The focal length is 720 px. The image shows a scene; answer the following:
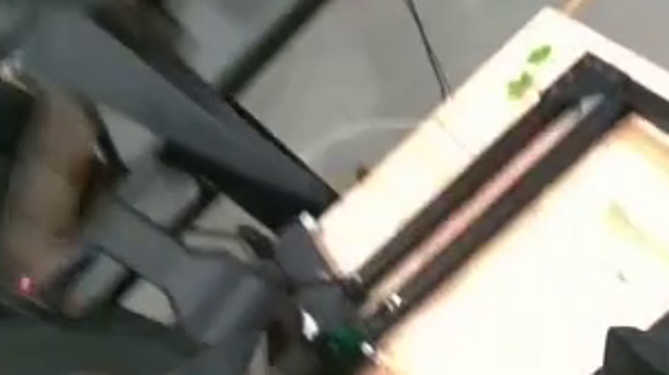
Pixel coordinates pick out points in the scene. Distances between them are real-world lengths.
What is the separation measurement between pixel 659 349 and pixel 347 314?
56.6 centimetres

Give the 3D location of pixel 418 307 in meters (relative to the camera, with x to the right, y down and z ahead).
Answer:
(0.077, 0.110, 0.646)

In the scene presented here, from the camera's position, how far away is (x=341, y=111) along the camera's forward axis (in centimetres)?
241.0

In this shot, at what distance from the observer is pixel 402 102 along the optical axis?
223.4 cm

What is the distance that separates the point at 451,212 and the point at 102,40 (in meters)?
0.482

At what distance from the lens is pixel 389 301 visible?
649 millimetres

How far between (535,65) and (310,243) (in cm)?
29.4

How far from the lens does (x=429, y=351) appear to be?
612mm

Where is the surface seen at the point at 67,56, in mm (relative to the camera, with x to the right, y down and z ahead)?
(-83, -41, 231)

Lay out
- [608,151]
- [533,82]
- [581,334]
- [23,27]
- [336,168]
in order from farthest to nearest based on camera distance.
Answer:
[336,168], [533,82], [608,151], [581,334], [23,27]

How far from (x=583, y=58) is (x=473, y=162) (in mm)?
139

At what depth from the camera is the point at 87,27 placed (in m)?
0.231

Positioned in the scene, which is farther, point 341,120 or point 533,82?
point 341,120

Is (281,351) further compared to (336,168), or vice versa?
(336,168)

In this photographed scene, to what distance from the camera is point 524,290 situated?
1.928ft

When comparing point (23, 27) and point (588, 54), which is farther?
point (588, 54)

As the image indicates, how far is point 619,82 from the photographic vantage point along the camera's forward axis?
62.0cm

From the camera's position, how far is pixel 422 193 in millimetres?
720

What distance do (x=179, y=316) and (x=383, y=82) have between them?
1.874m

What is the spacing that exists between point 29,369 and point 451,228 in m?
0.498

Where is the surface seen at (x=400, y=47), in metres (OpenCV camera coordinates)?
(0.224, -0.461, 2.401)

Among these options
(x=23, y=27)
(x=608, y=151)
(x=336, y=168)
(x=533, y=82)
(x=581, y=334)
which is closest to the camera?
(x=23, y=27)

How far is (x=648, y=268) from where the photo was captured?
530 mm
